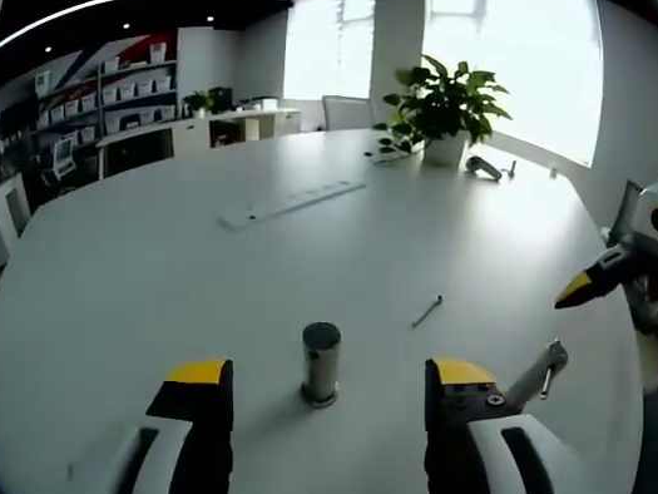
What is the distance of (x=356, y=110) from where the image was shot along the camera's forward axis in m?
1.59

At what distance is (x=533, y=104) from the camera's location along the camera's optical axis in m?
1.52

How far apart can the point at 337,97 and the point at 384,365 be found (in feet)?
5.41

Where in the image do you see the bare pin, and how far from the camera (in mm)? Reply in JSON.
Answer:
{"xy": [321, 362], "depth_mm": 128}

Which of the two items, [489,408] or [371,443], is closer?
[489,408]

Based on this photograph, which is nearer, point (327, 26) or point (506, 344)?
point (506, 344)

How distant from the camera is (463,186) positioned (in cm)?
59.8

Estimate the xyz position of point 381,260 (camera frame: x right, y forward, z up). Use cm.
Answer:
(6.1, 30.3, -1.5)

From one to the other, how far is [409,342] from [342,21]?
3.74 metres

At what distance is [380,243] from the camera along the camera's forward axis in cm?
33.2

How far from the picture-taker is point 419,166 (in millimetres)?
725

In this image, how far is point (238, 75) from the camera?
14.114ft

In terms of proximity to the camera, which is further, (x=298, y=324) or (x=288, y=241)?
(x=288, y=241)

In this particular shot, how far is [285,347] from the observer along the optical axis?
0.634ft

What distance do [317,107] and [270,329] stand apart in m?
3.72

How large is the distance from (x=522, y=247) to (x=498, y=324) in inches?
8.43

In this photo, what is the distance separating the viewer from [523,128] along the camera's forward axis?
1.68 m

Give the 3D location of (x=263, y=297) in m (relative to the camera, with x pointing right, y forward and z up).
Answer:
(-0.060, 0.239, -0.047)
